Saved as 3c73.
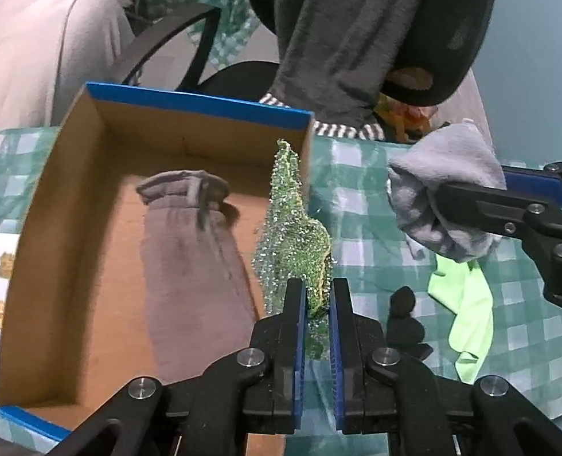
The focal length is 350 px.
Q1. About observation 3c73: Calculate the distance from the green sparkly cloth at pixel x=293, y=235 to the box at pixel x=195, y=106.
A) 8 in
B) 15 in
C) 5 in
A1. A

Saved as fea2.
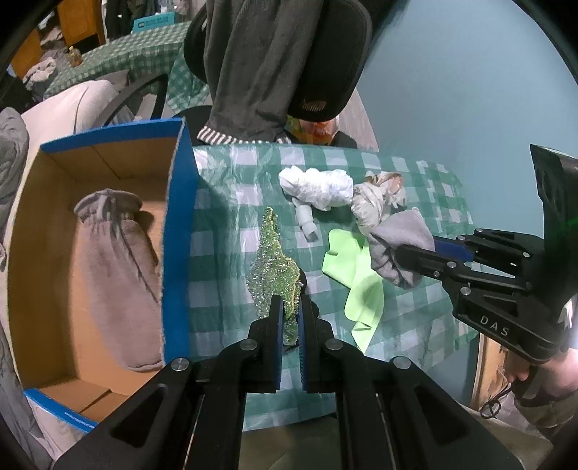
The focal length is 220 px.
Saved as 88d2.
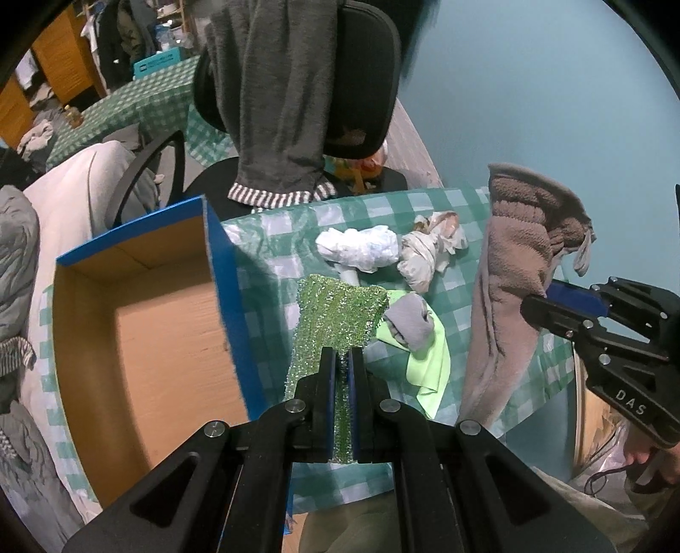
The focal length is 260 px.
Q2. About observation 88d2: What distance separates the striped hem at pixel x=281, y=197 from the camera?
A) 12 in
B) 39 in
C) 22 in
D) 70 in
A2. C

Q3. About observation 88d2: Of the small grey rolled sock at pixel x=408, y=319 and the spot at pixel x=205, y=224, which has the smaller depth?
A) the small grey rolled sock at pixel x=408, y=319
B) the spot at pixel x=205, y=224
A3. B

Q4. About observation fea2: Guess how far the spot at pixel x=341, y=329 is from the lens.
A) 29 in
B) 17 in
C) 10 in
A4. C

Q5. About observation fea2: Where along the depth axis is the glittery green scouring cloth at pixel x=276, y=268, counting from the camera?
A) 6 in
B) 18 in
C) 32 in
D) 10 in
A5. A

